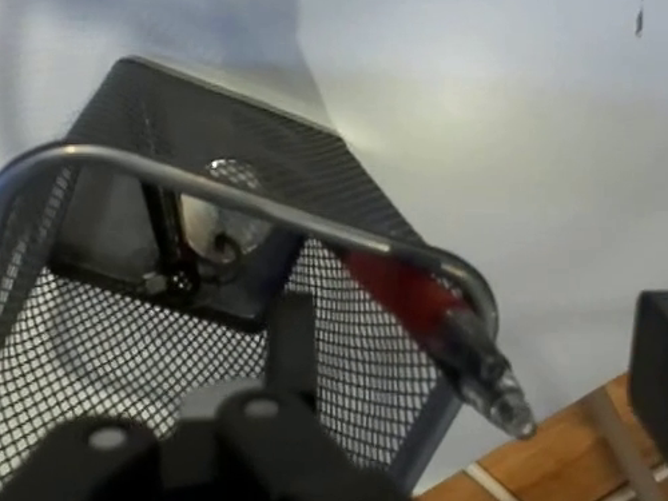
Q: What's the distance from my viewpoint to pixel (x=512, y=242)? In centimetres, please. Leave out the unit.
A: 30.9
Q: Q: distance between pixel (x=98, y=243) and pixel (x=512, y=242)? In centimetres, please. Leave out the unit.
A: 12.8
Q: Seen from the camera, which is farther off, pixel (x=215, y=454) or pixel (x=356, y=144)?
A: pixel (x=356, y=144)
